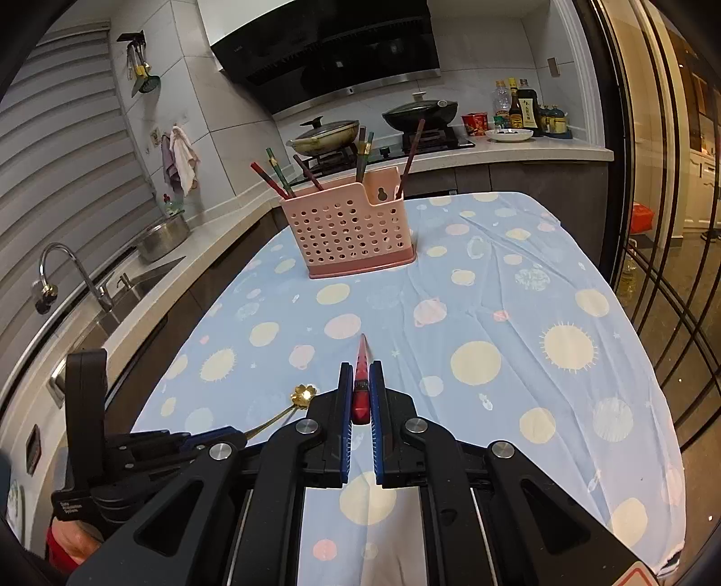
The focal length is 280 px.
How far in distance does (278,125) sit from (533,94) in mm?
1290

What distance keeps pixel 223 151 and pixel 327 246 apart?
84.7 centimetres

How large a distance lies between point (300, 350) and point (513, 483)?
12.34 inches

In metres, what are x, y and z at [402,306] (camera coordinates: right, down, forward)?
(0.051, 0.005, 0.355)

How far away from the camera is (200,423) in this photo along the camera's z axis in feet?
0.92

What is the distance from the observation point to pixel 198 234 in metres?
0.92

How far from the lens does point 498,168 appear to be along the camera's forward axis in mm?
760

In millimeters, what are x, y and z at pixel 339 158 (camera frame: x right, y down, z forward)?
(-99, -628, 1103)

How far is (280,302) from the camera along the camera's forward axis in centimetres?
44.5

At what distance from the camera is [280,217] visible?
1.01 meters

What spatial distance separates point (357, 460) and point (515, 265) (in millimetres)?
326

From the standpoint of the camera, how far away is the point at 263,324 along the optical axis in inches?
16.10

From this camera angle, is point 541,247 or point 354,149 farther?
point 354,149

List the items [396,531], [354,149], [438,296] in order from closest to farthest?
[396,531] → [438,296] → [354,149]

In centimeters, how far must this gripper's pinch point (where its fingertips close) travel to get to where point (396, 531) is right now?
13.5

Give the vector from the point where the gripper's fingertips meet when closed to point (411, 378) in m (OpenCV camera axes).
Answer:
(0.047, 0.038, 0.137)

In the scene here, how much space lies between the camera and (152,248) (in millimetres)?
832

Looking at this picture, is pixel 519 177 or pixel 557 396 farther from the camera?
pixel 519 177

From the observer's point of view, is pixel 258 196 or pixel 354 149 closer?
pixel 258 196

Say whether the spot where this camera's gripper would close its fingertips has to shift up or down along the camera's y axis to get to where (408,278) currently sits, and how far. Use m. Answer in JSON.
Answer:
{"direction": "up", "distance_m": 0.071}

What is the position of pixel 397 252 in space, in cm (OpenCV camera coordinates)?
(5.5, -7.9, 43.1)

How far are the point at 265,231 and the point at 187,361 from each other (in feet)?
2.20

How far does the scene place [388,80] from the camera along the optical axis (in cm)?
101.1

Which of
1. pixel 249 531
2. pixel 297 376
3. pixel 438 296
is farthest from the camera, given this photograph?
pixel 438 296

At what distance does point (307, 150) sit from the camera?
102.0 cm

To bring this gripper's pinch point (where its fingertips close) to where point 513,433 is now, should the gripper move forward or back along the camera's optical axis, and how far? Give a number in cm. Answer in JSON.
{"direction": "forward", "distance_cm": 5.9}

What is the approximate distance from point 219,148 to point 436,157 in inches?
32.06
